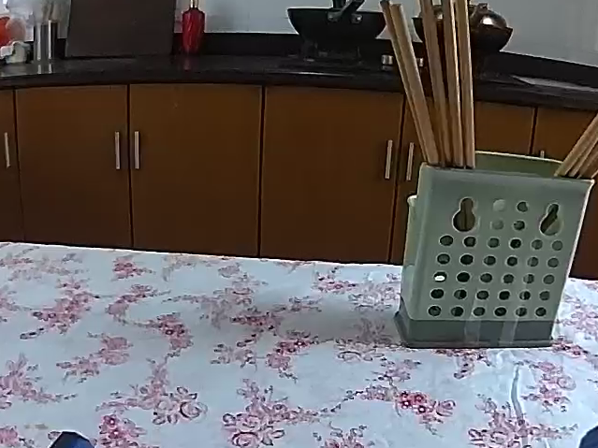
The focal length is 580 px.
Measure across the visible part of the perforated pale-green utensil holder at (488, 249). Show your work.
Actual size ~ 14.8 cm
Edges: (483, 345), (504, 154)
Size in the image = sqrt((504 - 483)**2 + (345 - 154)**2) = 192 px
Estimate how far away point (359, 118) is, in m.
1.475
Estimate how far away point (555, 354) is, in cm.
43.0
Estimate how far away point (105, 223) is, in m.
1.565
